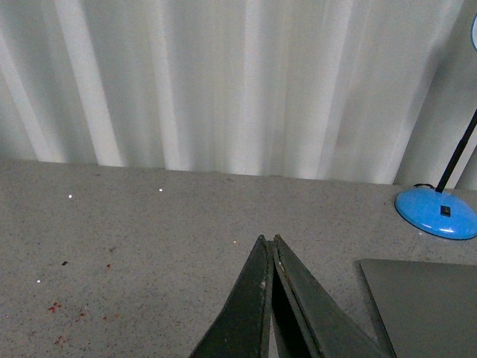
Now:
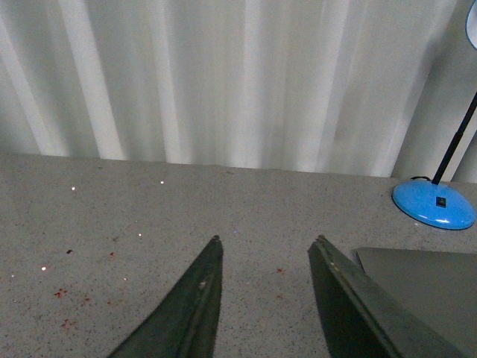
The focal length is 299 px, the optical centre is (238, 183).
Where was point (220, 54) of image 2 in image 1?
[220, 59]
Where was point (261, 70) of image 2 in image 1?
[261, 76]
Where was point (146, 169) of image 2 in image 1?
[145, 176]
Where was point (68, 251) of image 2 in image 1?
[64, 263]
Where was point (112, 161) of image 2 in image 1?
[110, 168]
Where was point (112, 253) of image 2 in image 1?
[108, 265]
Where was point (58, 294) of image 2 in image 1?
[52, 309]
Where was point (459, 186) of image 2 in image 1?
[463, 193]
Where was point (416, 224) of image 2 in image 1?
[420, 233]
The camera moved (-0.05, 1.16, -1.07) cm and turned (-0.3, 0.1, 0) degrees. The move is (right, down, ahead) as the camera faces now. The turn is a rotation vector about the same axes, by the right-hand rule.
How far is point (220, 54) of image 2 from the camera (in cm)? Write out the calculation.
In image 1: (220, 59)
Lens distortion: small
With the camera's turn undone = (220, 59) rotated by (0.3, -0.1, 0) degrees = (219, 57)
Shift in y = 57 - 54 = 3 px, too small to triangulate
Estimated depth: about 54.4 cm
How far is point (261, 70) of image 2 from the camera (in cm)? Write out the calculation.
In image 1: (261, 76)
Lens distortion: small
With the camera's turn undone = (261, 76) rotated by (0.3, -0.1, 0) degrees = (261, 74)
Shift in y = 74 - 70 = 4 px, too small to triangulate
Estimated depth: about 54.9 cm
